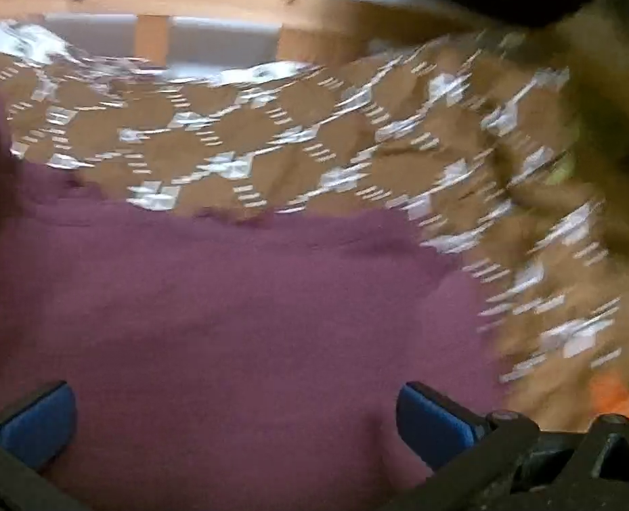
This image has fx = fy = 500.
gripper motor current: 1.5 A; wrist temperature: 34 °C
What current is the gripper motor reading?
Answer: The gripper motor current reads 1.5 A.
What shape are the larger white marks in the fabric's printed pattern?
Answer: They are roughly diamond-shaped or four-sided patches.
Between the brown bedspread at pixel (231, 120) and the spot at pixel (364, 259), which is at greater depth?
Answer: The brown bedspread at pixel (231, 120)
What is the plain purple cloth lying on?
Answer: It is lying on a brown fabric with a white pattern.
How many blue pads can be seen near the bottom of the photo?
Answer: Two blue pads.
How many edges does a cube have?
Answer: Twelve edges.
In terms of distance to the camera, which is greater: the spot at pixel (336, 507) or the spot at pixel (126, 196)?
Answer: The spot at pixel (126, 196)
